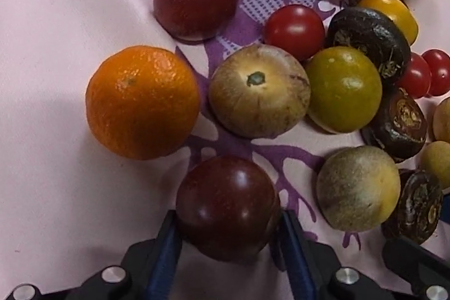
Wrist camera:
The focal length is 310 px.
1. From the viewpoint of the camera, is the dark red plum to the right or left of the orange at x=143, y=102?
right
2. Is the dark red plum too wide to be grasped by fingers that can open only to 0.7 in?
yep
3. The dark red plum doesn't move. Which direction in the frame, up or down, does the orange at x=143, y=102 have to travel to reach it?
down
